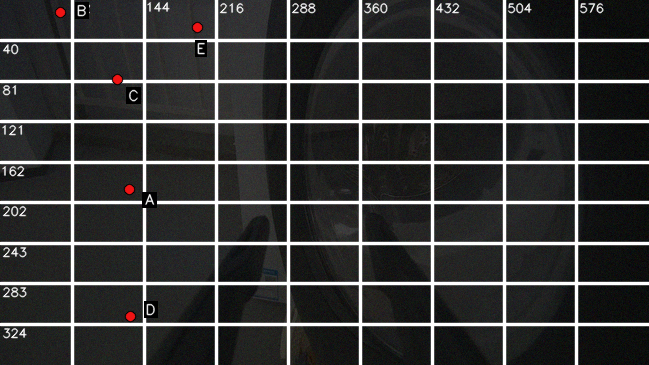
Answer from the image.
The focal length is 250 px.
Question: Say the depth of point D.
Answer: Approximately 55.6 centimeters.

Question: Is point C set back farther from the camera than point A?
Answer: Yes.

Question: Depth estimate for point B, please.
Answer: Approximately 106.0 centimeters.

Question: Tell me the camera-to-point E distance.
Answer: Approximately 104.7 centimeters.

